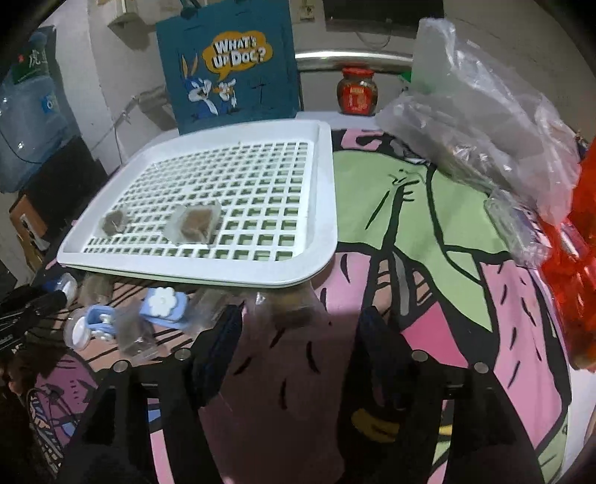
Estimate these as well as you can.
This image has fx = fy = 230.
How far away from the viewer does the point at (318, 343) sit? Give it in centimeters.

12.7

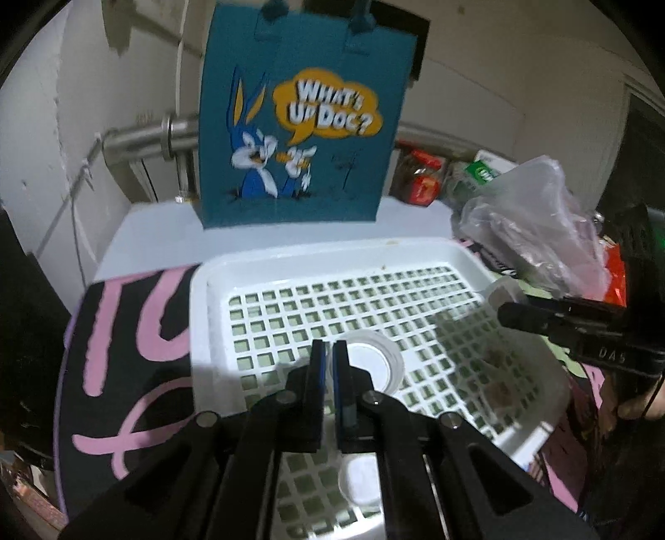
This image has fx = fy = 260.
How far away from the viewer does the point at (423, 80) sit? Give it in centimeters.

128.2

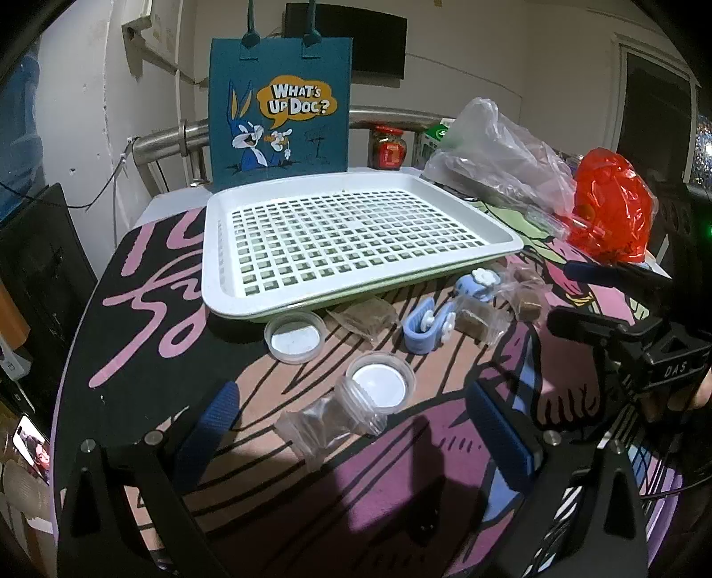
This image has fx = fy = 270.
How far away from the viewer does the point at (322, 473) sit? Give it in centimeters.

12.0

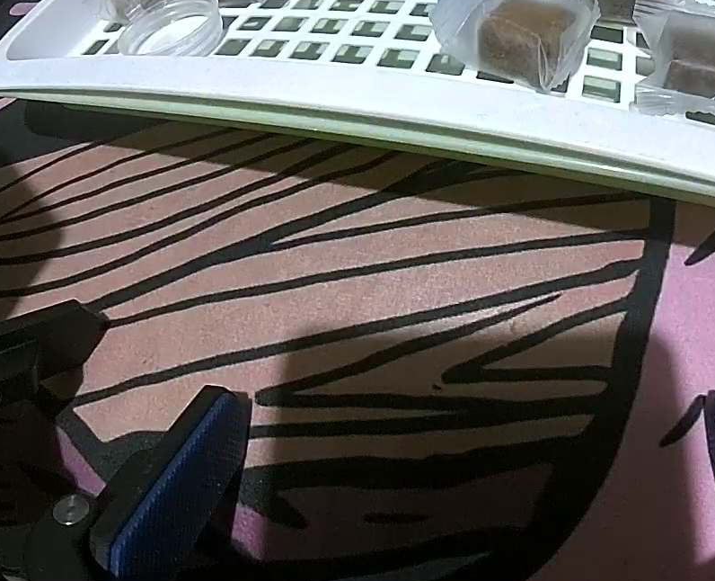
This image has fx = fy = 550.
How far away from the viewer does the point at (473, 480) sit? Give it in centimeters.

10.7

